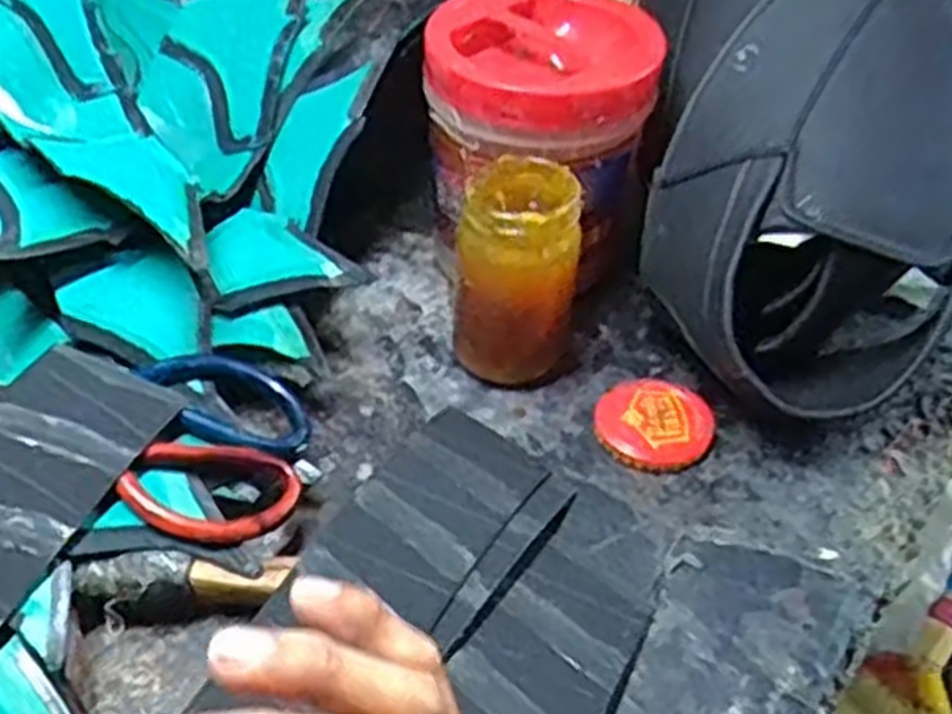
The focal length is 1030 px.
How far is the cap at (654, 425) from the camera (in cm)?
53.2
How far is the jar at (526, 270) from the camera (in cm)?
53.3
